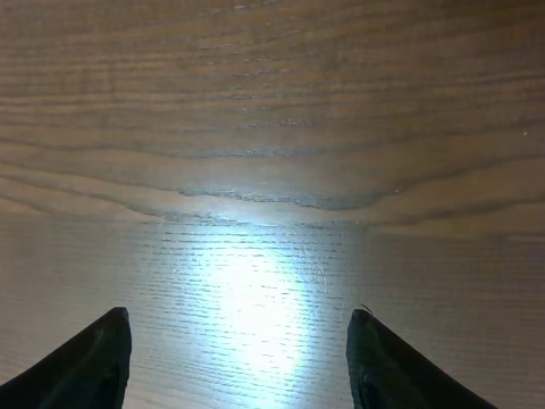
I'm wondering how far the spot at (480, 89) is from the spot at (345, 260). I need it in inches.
4.9 inches
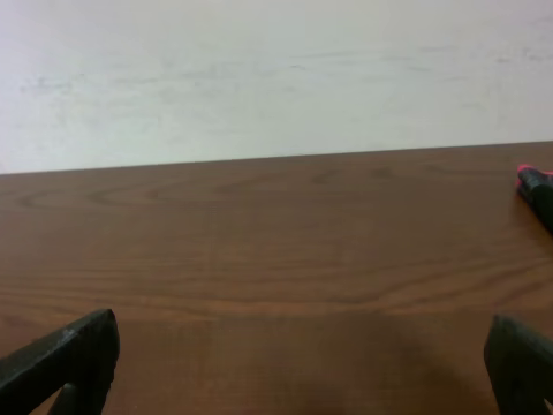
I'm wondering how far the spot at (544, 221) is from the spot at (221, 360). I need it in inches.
14.3 inches
